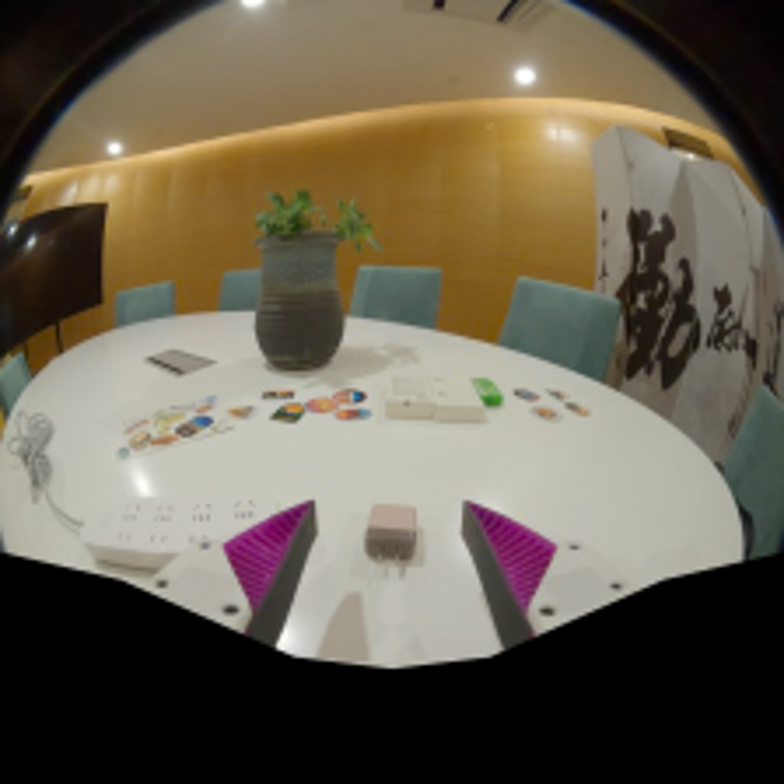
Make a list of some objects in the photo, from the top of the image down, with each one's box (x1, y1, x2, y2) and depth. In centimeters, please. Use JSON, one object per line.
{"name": "green leafy plant", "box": [256, 189, 382, 252], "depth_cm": 47.6}
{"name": "dark ceramic vase", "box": [256, 231, 343, 371], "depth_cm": 55.6}
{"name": "teal chair", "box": [350, 266, 441, 329], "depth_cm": 142.3}
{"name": "teal chair", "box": [220, 270, 262, 312], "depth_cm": 160.7}
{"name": "teal chair", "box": [497, 276, 620, 382], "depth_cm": 102.1}
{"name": "gray notebook", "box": [147, 350, 214, 374], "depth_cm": 65.6}
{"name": "colorful sticker", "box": [332, 388, 368, 406], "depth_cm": 51.7}

